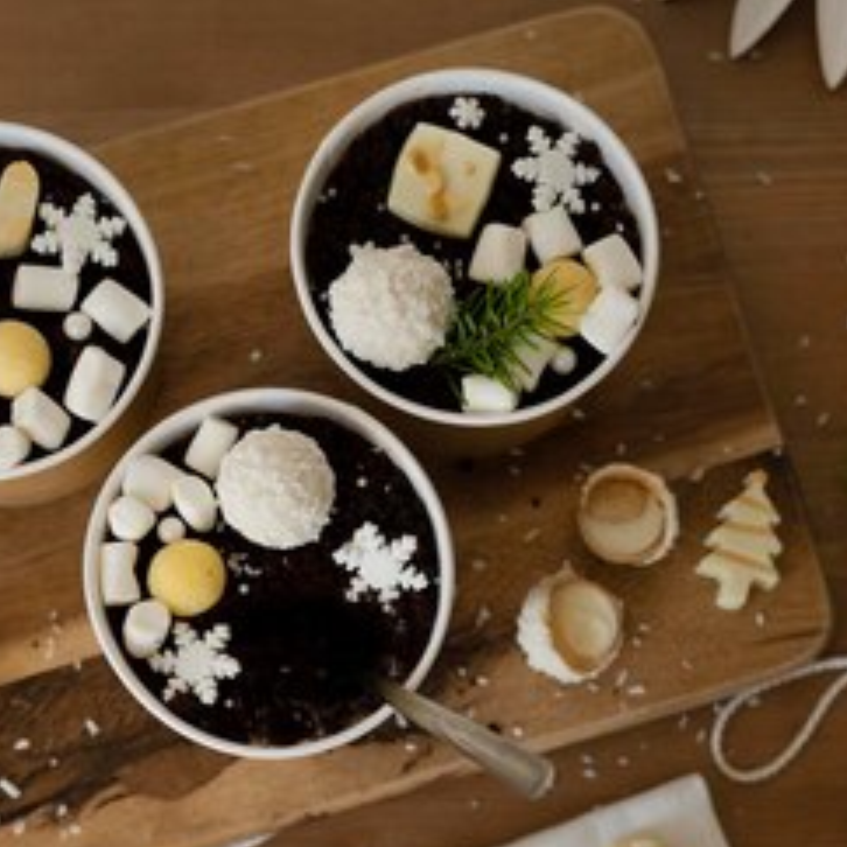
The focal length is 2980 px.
The metal spoon sits 0.763 metres from the camera.
